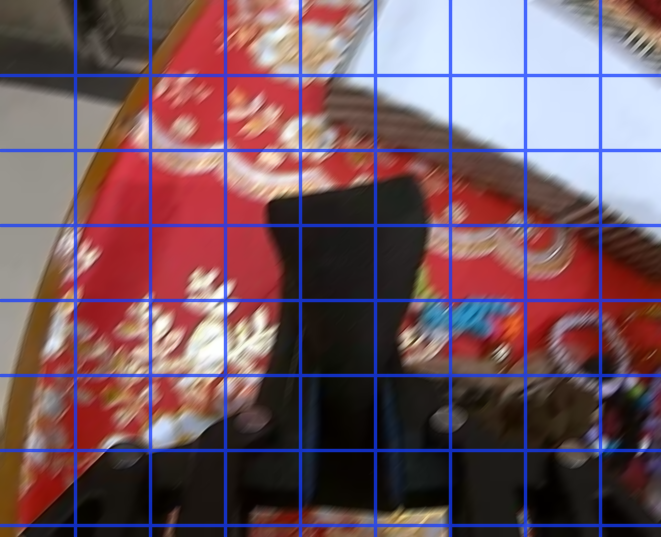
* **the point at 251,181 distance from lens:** 201 mm
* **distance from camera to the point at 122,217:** 179 mm
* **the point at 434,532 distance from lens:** 170 mm
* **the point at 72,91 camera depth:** 1051 mm
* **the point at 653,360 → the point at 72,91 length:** 1491 mm
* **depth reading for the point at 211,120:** 203 mm
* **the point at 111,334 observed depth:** 169 mm
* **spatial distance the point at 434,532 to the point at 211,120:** 242 mm
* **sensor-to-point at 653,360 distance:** 208 mm
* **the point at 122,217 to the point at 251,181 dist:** 67 mm
